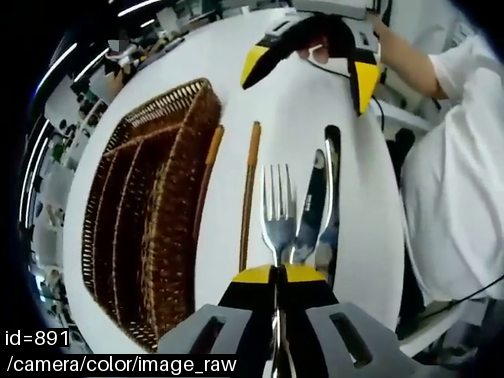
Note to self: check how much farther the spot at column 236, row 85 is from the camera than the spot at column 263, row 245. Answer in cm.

8.9

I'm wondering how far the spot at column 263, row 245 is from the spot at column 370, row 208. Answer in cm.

10.6

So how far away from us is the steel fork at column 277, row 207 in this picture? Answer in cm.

14.1

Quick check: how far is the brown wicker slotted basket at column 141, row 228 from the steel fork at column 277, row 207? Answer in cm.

17.5

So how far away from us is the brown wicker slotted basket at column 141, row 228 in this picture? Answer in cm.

16.4

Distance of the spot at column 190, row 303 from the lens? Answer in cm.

13.4

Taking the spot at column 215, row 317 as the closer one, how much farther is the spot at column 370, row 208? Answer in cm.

8.3

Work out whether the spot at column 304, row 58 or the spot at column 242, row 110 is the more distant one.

spot at column 242, row 110

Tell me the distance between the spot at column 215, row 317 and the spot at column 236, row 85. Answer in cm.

29.7

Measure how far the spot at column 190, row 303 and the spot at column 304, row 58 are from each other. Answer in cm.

30.4

